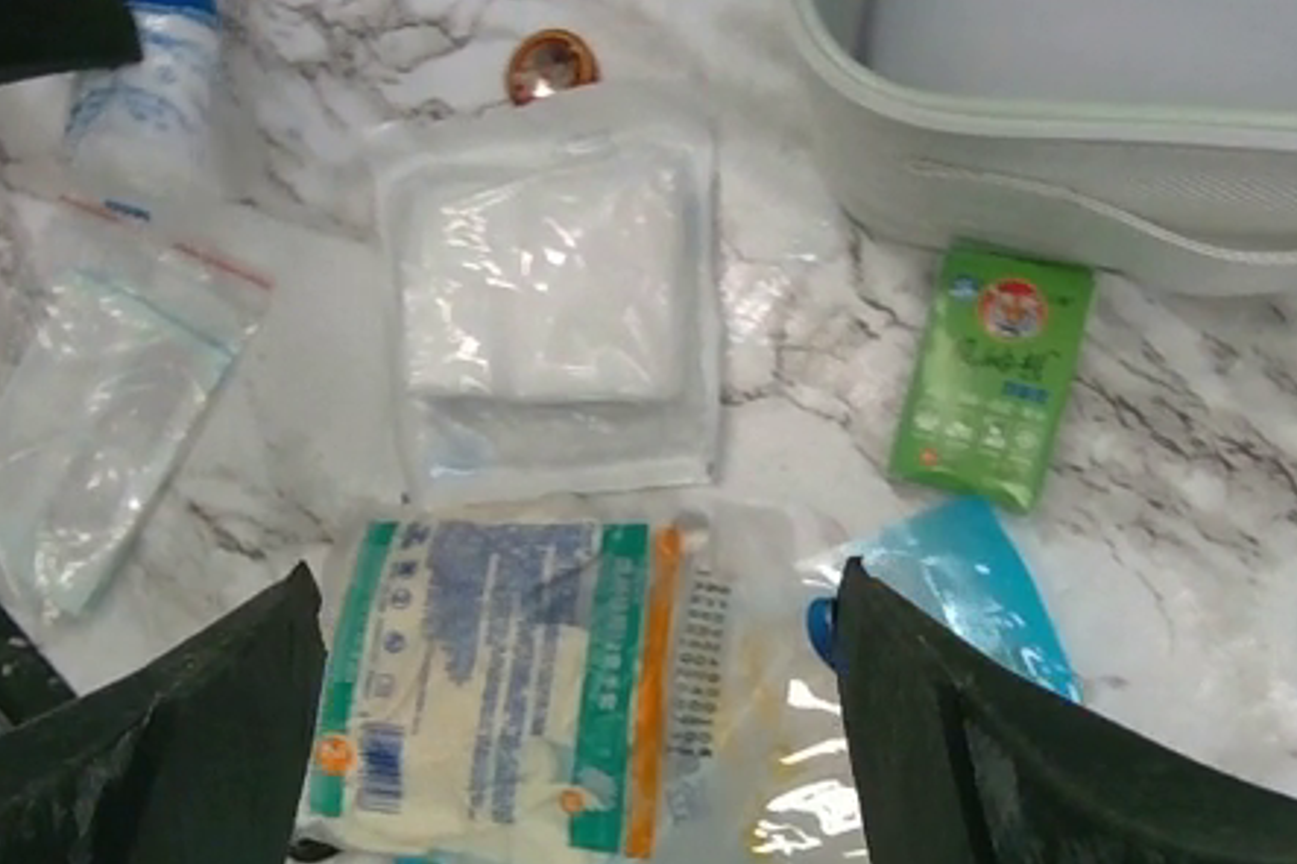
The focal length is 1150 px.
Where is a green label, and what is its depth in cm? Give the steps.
Position in the image: (1002, 344)
Endpoints: (962, 489), (1023, 260)
Span in pixels = √((1023 - 962)² + (489 - 260)²) = 237 px
Real span ≈ 5.6 cm
Depth = focal length · real span / span in pixels = 1150 · 5.6 / 237 = 27.2 cm
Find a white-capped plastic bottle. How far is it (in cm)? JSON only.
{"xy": [136, 118], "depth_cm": 27.9}
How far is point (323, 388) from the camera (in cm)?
33.3
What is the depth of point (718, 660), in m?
0.278
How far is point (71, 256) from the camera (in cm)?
36.2
